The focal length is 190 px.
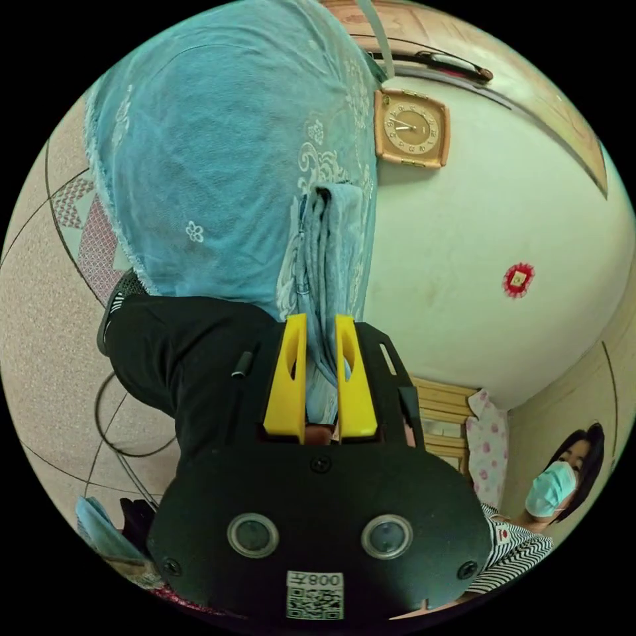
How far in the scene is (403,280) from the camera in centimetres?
149.5

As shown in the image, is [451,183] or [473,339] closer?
[451,183]

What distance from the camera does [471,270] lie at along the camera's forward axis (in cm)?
117.7

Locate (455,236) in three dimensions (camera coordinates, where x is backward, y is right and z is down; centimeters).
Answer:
(-106.4, 99.0, -64.1)

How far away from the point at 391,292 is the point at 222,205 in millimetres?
1656

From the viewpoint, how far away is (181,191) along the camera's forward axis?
0.453 ft

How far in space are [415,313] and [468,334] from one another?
667mm

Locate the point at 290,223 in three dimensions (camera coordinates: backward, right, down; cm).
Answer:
(-25.0, -4.3, -14.7)

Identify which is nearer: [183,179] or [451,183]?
[183,179]

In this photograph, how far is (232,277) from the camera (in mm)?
234

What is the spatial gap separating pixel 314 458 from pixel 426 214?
1490 mm

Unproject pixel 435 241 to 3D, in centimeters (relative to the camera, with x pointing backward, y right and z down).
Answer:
(-115.9, 86.1, -61.4)

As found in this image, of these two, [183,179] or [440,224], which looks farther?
[440,224]

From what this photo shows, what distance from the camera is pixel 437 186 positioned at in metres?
0.88

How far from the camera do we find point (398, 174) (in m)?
0.93

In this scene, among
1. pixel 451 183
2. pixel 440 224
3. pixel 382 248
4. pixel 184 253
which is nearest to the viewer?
pixel 184 253

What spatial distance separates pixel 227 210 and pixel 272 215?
0.06 meters

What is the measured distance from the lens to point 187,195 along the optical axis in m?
0.14

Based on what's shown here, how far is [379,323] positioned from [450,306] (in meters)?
0.75

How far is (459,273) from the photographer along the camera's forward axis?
1.24 meters

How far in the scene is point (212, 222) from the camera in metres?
0.17

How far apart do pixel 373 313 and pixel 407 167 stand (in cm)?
135.3

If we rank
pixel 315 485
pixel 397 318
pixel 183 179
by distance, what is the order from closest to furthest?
pixel 315 485
pixel 183 179
pixel 397 318
